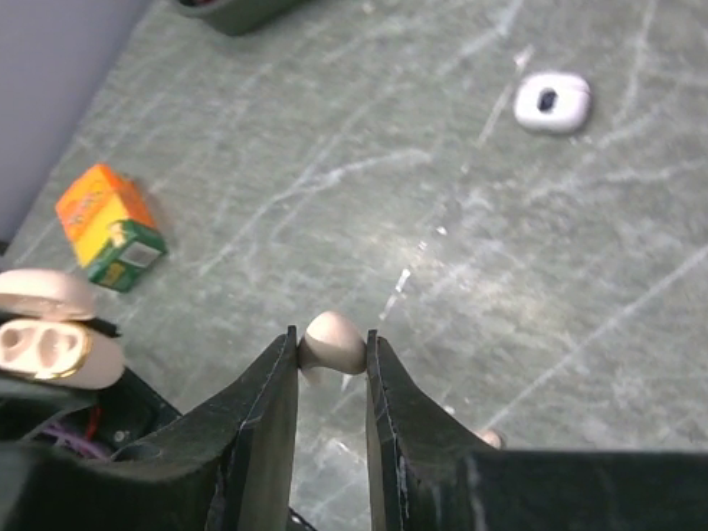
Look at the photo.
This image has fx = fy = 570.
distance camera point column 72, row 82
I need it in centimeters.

72.9 centimeters.

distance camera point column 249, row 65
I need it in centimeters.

61.7 centimeters.

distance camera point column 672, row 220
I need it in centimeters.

39.1 centimeters.

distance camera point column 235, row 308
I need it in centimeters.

53.0 centimeters.

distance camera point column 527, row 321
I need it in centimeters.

41.3 centimeters.

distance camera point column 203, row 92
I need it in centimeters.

63.7 centimeters.

